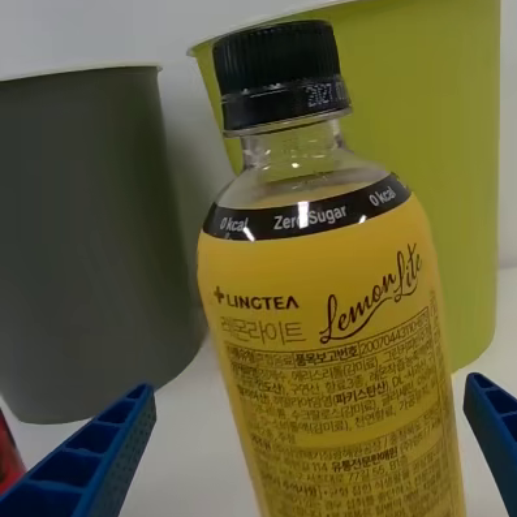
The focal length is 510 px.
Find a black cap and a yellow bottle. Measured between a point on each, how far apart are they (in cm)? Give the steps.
Black cap: pixel (257, 77), depth: about 11.3 cm
Yellow bottle: pixel (322, 297), depth: about 11.0 cm
Difference in the image plane: about 5.0 cm
Depth difference = 11.3 - 11.0 = 0.3 cm
Straight-line distance = sqrt(difference in the image plane^2 + depth difference^2) = sqrt(5.0^2 + 0.3^2) = 5.0 cm
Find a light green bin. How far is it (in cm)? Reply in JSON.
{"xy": [423, 89], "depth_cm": 26.8}
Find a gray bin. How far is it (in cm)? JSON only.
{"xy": [94, 276], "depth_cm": 33.6}
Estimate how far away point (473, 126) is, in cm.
29.4
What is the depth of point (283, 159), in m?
0.12
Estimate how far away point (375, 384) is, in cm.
11.8
